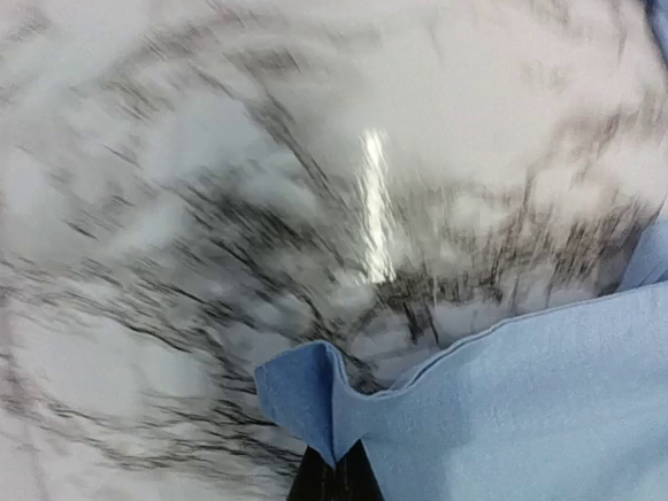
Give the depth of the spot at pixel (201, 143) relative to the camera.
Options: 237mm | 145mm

145mm

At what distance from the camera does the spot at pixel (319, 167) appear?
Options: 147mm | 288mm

147mm

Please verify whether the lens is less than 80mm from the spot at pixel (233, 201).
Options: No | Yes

No

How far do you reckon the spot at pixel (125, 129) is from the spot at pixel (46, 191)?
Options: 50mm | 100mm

50mm

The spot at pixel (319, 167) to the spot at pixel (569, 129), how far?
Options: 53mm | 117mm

117mm

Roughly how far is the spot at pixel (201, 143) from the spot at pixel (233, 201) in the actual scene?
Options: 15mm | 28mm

28mm

